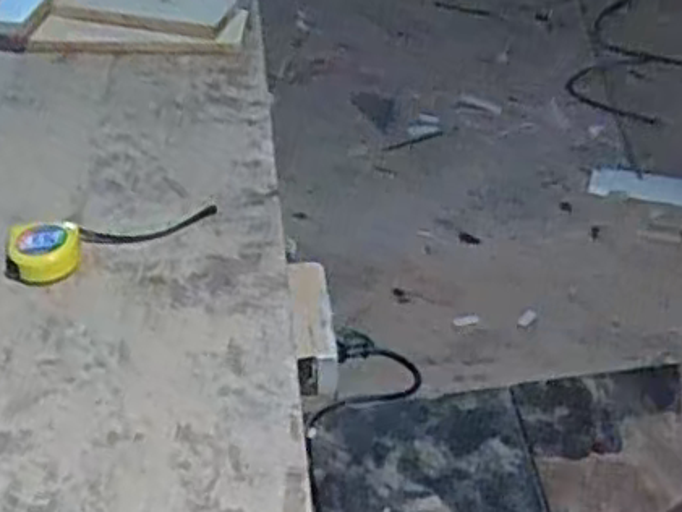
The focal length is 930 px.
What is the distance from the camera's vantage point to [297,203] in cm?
239.1

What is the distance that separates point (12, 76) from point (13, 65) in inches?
1.32

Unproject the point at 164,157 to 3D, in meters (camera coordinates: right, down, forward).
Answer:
(-0.203, -0.112, 1.070)

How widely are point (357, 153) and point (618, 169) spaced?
26.71 inches

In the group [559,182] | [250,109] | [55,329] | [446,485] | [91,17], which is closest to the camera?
[55,329]

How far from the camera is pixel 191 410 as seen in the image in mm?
804

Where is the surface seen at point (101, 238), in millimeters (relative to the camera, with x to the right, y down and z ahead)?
(-248, -18, 967)

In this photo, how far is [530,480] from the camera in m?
1.66

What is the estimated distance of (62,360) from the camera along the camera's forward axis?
845 millimetres

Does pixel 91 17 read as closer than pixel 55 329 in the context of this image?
No

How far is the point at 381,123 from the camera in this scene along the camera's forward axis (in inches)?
99.93

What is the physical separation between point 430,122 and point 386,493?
1156mm

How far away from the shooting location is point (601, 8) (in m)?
2.76

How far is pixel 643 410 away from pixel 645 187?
2.374ft

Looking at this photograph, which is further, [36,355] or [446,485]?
[446,485]

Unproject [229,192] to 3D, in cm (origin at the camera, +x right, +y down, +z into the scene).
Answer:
(-12.3, -7.0, 102.3)

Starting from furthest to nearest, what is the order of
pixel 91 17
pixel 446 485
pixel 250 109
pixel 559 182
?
pixel 559 182 > pixel 446 485 > pixel 91 17 > pixel 250 109

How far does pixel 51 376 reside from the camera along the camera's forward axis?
0.83 meters

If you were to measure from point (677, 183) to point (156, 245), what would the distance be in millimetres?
1690

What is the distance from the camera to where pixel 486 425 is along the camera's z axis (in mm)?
1772

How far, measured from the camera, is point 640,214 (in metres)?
2.23

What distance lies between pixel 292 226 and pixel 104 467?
1596 millimetres

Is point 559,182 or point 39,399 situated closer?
point 39,399
